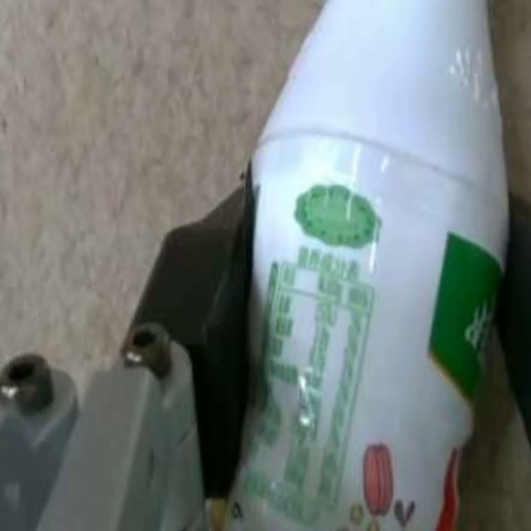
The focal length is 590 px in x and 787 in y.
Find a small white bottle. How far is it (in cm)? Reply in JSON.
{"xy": [376, 203], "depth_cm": 9.6}
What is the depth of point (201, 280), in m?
0.095
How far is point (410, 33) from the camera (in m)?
0.106
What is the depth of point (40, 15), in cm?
16.3
